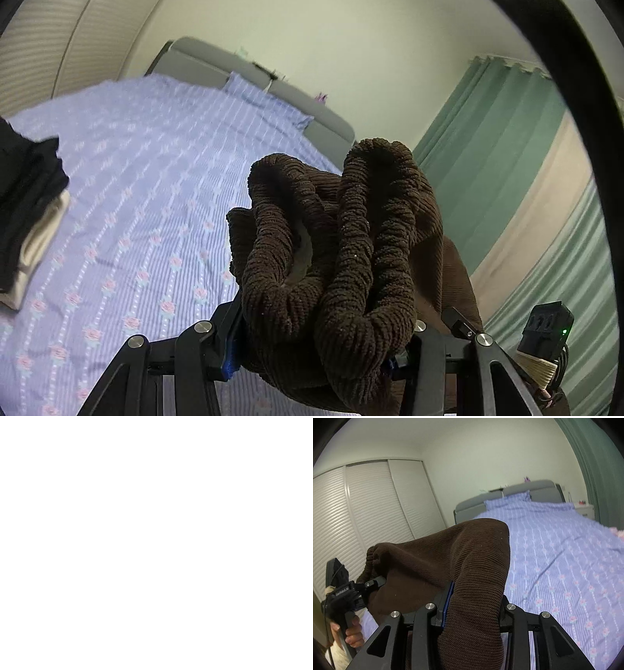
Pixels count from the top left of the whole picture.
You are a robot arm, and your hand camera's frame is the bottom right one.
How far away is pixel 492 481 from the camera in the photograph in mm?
1786

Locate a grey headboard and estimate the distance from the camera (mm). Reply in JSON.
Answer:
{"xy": [515, 488], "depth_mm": 1528}

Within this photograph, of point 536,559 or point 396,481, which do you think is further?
point 396,481

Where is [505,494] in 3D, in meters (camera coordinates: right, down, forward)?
(0.544, -0.874, 1.632)

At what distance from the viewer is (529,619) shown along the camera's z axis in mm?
65

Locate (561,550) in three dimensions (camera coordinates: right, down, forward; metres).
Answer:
(0.422, -0.004, 0.431)

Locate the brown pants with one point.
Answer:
(464, 565)

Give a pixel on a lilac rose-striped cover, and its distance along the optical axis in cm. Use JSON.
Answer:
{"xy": [566, 553], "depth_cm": 40.2}

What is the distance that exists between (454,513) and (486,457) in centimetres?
120.3

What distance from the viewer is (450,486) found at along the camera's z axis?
2.10 meters

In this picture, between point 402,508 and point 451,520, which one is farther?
point 451,520

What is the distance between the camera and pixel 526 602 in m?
0.31

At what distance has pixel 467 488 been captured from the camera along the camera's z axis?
78.79 inches

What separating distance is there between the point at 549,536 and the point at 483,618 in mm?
685

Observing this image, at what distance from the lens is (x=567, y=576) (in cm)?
31.1

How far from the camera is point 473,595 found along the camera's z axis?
7.9 centimetres

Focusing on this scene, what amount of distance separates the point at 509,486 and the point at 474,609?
1.97 m

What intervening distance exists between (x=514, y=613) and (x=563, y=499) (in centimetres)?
194.6

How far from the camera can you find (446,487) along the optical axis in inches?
83.95

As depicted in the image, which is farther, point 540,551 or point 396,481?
point 396,481
